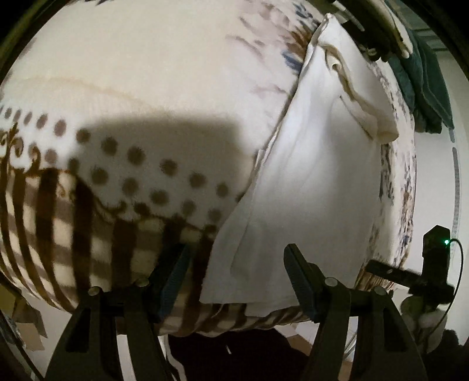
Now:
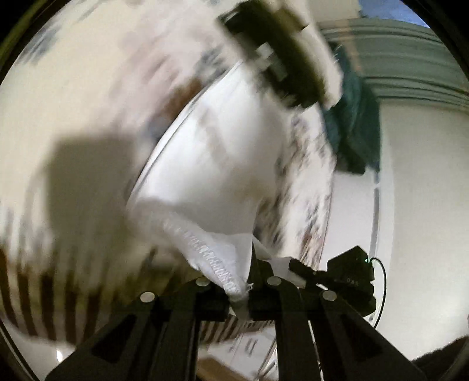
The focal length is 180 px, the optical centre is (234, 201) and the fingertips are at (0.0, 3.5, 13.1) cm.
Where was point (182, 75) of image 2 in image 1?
[291, 22]
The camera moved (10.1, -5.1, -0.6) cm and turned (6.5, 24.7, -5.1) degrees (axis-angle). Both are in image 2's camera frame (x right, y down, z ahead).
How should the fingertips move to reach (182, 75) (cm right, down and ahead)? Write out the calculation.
In image 1: (291, 22)
Lens distortion: too large to triangulate
Estimated depth ≈ 19.2 cm
Right of the camera ≈ -7.0 cm
Down from the camera ≈ -17.1 cm
Offset = (right, down, depth) − fingertips = (-7.0, -17.1, 19.2) − (0.0, 3.5, 13.1) = (-7.0, -20.6, 6.1) cm
Would the fingertips close on that exact spot? no
